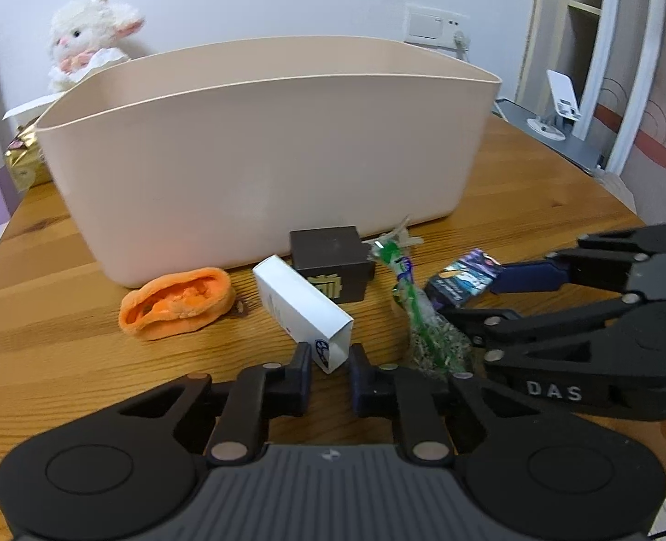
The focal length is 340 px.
**Find the distance between the spot at pixel (512, 379) and the camera.**
105mm

**Would you say the spot at pixel (580, 136) lies more than 1000mm from where the camera is? (Y/N)**
N

**If I'm looking through this camera, how far away is the spot at pixel (499, 17)?**
579mm

**Compare the depth of the spot at pixel (476, 391) and the spot at pixel (290, 34); which is closer to the camera?**
the spot at pixel (476, 391)

**What's the distance to the spot at pixel (197, 387) from the camera position?**
86mm

**Estimate, in the real 3D scene, the distance from the spot at pixel (512, 379) to the spot at pixel (499, 17).**
862mm

**Depth to the spot at pixel (463, 398), please.**
80mm

